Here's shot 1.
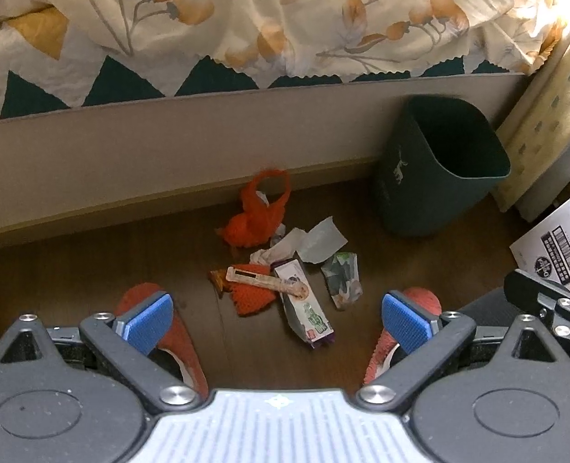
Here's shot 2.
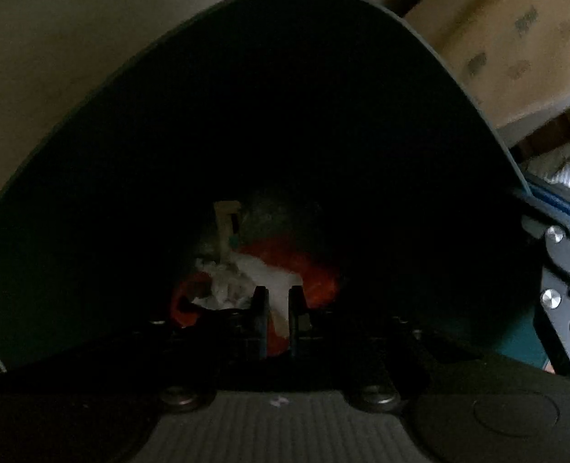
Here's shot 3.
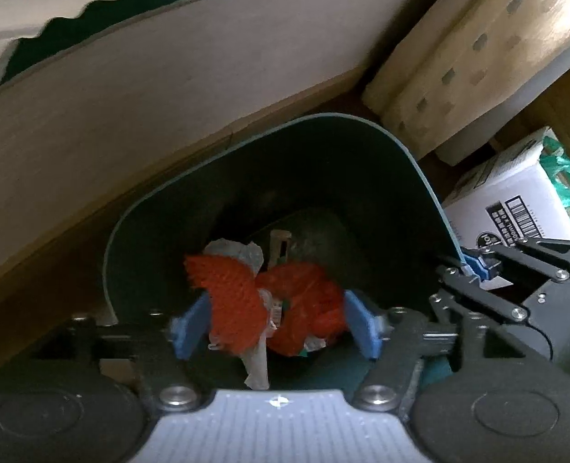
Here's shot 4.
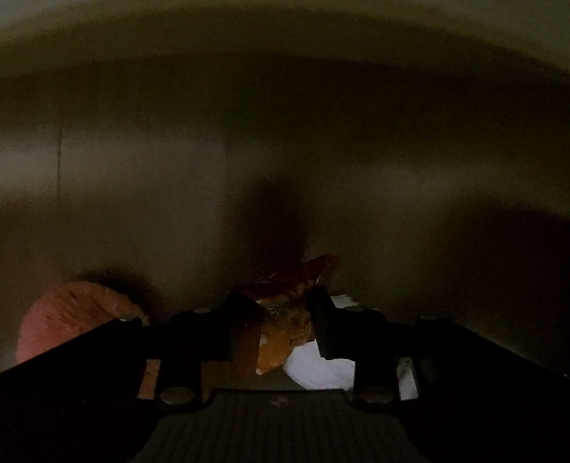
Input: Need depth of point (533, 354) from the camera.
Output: About 23.2 cm.
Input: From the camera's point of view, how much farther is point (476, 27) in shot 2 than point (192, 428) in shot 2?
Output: About 16.7 cm.
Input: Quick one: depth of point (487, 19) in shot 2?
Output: About 20.3 cm.
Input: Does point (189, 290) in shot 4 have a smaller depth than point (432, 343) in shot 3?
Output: No.
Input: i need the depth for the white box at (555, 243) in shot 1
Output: About 67.9 cm.
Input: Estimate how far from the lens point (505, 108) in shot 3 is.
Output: About 44.9 cm.
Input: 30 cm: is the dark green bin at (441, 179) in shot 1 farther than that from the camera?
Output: Yes.
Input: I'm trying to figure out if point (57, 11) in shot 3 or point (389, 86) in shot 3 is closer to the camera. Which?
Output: Point (57, 11) in shot 3.
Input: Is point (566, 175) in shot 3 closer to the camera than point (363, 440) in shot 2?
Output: No.
